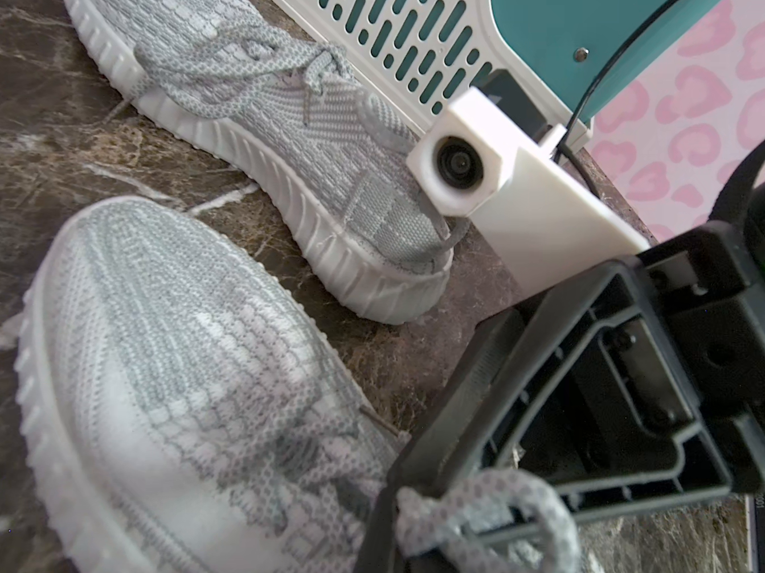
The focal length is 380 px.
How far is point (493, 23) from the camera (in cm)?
24.7
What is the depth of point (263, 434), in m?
0.115
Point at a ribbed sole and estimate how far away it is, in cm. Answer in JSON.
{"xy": [390, 295], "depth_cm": 18.6}
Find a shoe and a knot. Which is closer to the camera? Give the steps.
Shoe: at (261, 96), depth ≈ 17.0 cm
Knot: at (477, 501), depth ≈ 7.3 cm
Depths: 7.3 < 17.0
Closer to the camera: knot
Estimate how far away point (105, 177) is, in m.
0.168
